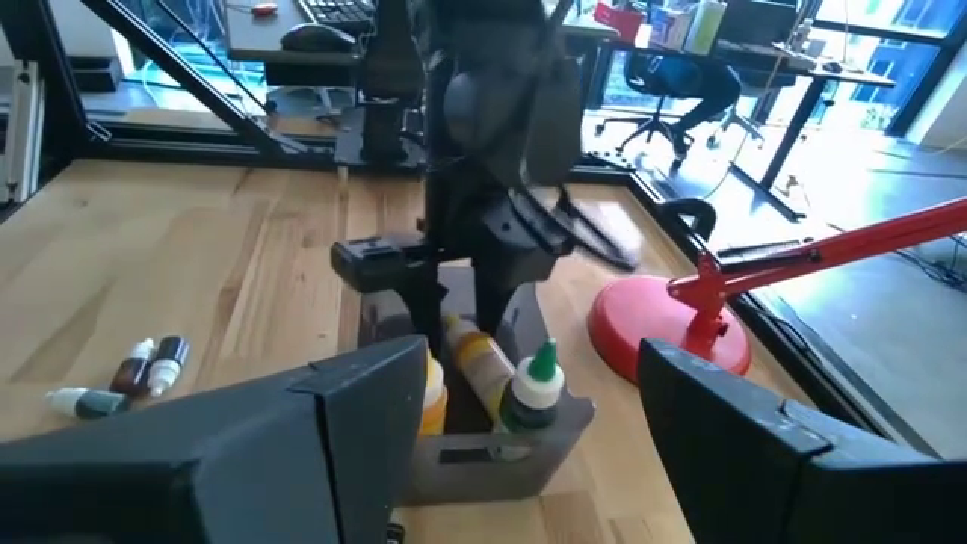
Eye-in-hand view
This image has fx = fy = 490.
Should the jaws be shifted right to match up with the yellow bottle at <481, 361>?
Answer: Nope
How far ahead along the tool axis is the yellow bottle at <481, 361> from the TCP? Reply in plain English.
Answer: Looks like 17.9cm.
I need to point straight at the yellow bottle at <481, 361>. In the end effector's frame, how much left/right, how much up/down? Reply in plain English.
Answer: It's 1.8cm left and 10.8cm down.
